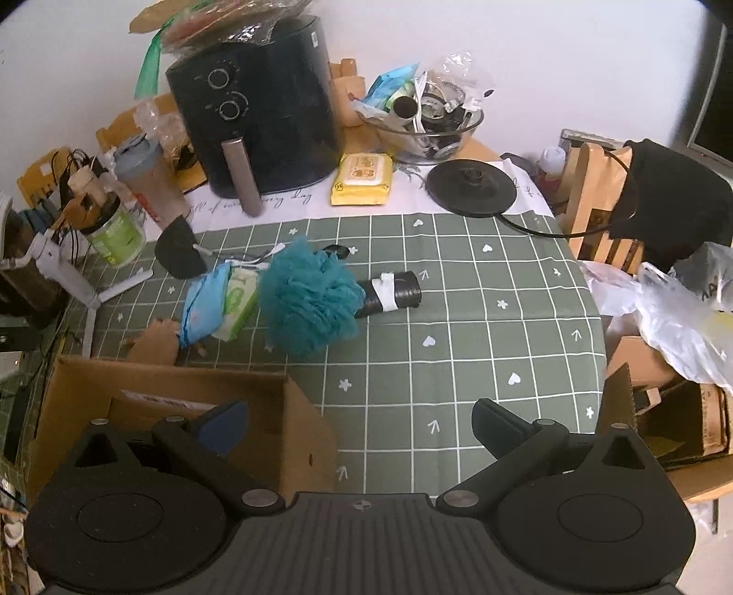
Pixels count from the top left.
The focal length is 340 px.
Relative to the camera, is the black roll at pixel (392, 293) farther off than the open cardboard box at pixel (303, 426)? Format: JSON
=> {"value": true}
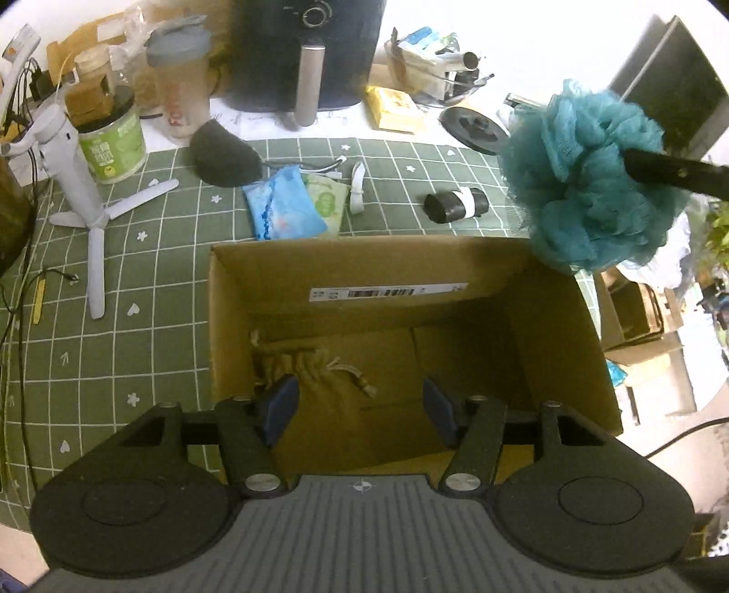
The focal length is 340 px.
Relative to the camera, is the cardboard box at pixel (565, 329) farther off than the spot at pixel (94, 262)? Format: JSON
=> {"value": false}
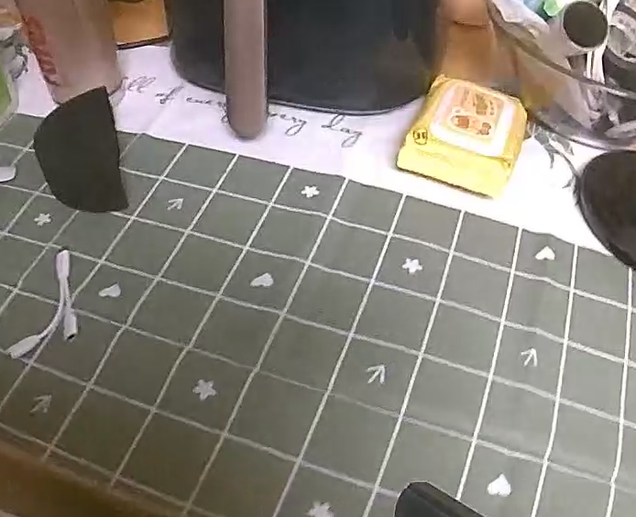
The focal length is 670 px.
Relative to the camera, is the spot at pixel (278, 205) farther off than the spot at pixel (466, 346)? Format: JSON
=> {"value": true}
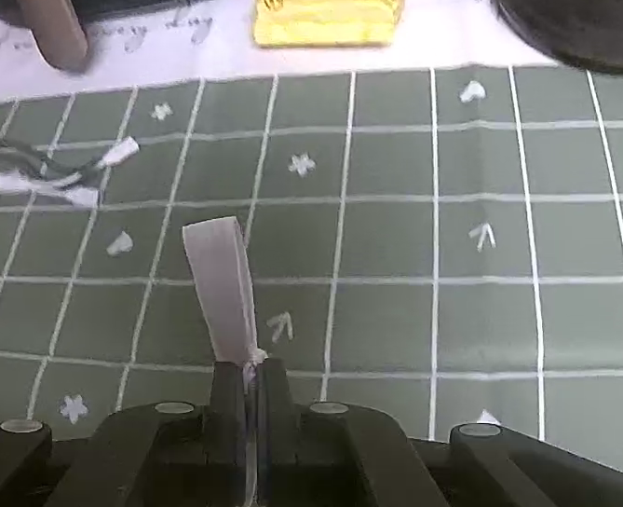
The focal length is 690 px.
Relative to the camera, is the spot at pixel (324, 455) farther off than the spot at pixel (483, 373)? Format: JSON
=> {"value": false}
